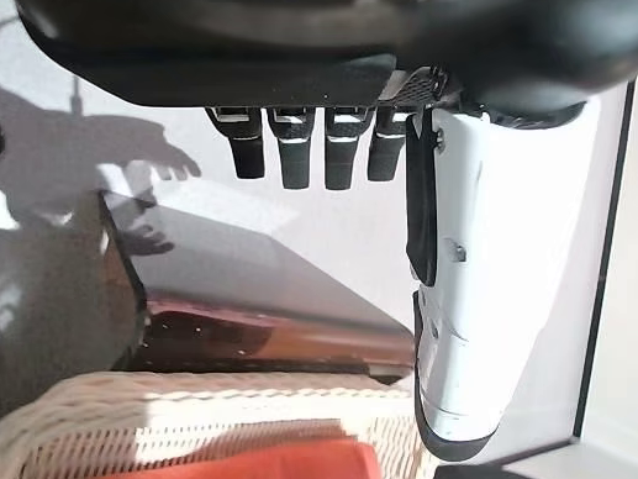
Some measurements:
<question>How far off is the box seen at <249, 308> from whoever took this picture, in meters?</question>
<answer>Roughly 0.306 meters from the viewpoint.</answer>
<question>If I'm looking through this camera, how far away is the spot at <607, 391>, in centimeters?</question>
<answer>It's roughly 143.1 centimeters from the lens.</answer>
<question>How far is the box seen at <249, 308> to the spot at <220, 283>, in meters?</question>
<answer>Straight line: 0.045 meters.</answer>
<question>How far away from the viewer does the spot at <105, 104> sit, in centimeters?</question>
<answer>It's roughly 54.0 centimeters from the lens.</answer>
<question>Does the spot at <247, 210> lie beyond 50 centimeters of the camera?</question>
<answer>Yes.</answer>
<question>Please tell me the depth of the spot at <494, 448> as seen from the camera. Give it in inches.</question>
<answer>Maybe 48.4 inches.</answer>
